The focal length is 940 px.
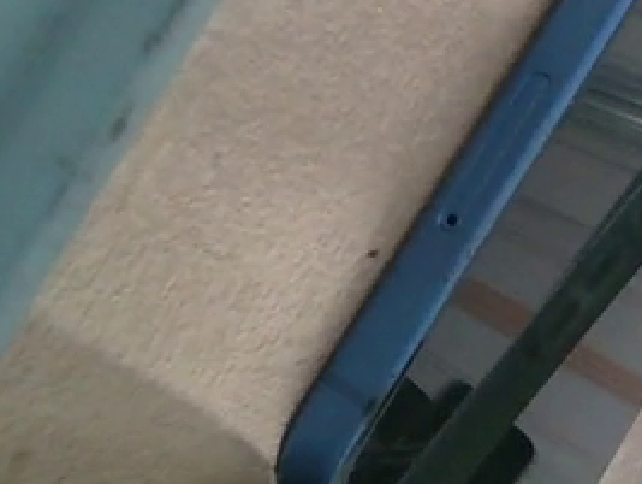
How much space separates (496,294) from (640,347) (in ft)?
0.17

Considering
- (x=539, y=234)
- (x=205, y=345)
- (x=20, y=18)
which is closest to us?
(x=20, y=18)

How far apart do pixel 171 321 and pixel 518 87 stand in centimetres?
4.4

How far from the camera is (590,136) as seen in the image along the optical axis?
103 mm

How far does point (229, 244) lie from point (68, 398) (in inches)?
0.67

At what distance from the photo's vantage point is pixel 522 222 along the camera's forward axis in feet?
0.33

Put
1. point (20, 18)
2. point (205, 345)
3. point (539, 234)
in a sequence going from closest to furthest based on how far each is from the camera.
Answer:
point (20, 18) → point (205, 345) → point (539, 234)

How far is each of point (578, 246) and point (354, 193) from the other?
3.7 cm

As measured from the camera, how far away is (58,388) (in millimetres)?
73

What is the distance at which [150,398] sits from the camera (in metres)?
0.08

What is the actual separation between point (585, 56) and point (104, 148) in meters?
0.05

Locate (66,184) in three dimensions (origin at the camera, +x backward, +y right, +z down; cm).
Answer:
(-6.7, -1.7, -0.4)

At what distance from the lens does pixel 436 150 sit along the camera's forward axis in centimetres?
9.5

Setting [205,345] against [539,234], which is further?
[539,234]

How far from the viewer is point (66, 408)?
74 mm

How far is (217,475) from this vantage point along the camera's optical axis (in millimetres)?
90

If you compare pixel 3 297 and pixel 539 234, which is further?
pixel 539 234

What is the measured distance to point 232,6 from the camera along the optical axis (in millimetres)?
71

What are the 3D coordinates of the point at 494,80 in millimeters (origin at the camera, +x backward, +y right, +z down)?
(-97, 18, -17)

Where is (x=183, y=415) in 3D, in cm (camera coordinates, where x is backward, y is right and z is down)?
(-8.4, -1.2, 1.5)

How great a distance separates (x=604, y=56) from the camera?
9.9 centimetres
